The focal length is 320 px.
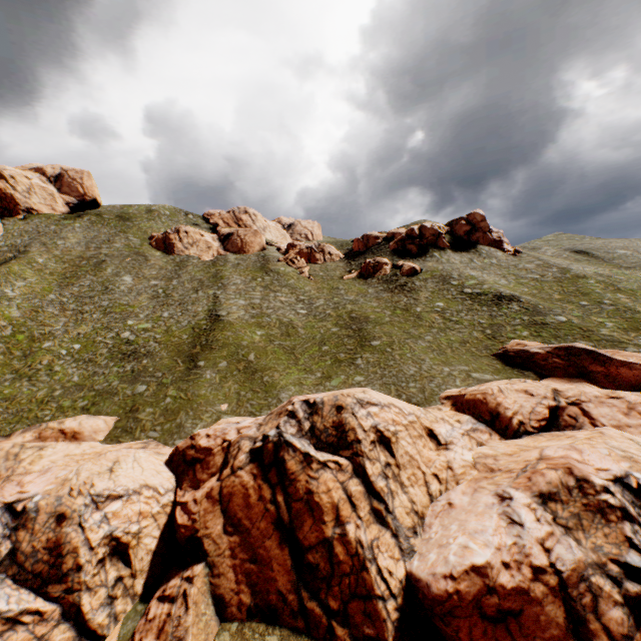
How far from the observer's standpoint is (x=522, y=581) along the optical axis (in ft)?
44.1

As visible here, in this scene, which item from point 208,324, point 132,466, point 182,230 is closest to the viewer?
point 132,466

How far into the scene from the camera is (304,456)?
18.8 meters

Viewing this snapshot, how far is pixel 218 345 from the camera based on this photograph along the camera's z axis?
40188 millimetres

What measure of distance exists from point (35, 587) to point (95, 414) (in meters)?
18.6

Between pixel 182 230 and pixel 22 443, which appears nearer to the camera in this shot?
pixel 22 443

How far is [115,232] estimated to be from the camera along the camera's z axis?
73750 mm

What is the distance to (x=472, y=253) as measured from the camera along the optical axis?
61594 millimetres

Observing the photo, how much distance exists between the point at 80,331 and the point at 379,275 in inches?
1876

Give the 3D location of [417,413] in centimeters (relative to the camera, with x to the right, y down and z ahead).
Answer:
(732, 702, 2428)

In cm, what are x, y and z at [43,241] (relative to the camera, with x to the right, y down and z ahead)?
(-5573, -1582, 6450)

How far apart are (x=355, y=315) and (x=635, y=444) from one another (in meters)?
32.6

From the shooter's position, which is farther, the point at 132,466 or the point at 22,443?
the point at 22,443

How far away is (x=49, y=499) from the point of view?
55.8ft

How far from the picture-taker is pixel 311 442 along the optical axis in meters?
20.7

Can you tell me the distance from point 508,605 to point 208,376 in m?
30.6

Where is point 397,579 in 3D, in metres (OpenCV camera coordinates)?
(3.76, 12.69, 15.71)

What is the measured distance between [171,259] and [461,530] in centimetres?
6669

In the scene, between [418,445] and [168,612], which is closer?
[168,612]

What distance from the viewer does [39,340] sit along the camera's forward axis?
41688mm

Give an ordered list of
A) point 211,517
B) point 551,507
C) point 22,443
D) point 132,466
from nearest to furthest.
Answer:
point 551,507
point 211,517
point 132,466
point 22,443

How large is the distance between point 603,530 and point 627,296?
42.8m

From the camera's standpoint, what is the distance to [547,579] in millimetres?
13305
